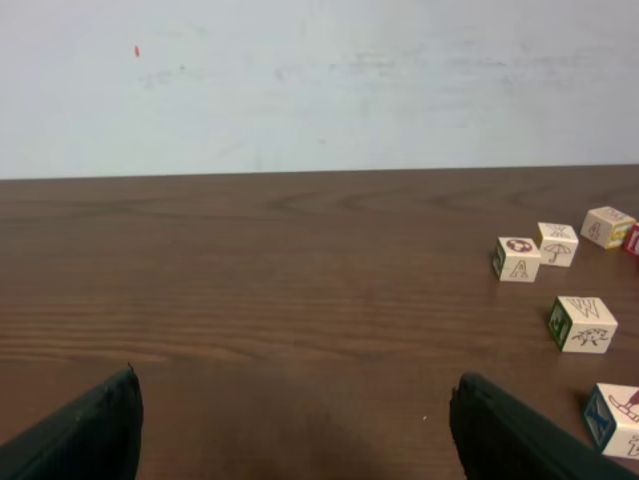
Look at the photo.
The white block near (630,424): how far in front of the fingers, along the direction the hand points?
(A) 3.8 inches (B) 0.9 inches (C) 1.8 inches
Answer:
A
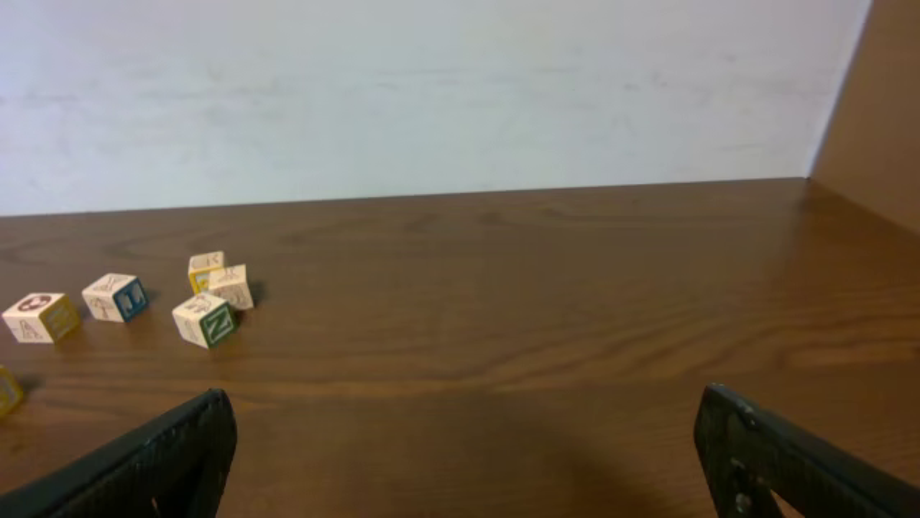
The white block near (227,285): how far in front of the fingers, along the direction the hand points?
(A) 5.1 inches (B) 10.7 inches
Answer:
B
